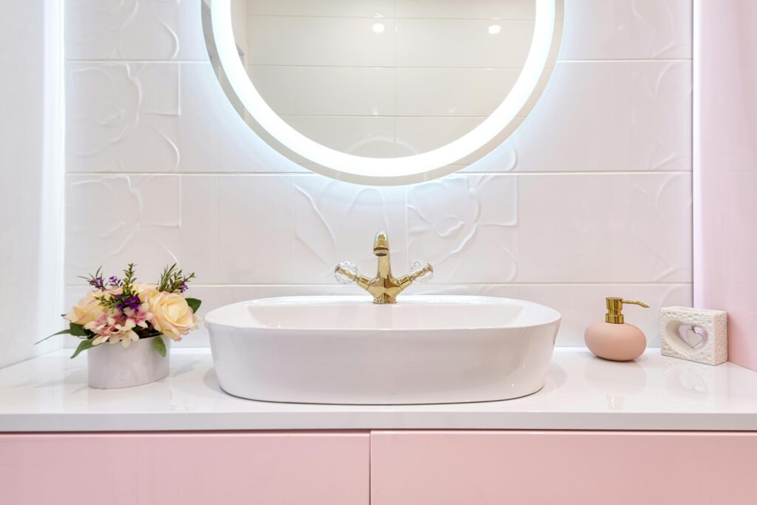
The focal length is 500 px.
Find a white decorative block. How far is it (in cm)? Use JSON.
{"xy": [694, 335], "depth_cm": 106.4}
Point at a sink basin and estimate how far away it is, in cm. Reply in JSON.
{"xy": [381, 350], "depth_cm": 73.0}
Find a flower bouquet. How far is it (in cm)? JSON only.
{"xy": [131, 325], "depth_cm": 82.0}
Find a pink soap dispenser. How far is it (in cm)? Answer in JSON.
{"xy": [616, 335], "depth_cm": 98.1}
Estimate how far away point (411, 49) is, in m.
1.15
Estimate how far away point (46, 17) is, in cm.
109.4
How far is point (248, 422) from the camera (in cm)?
71.7
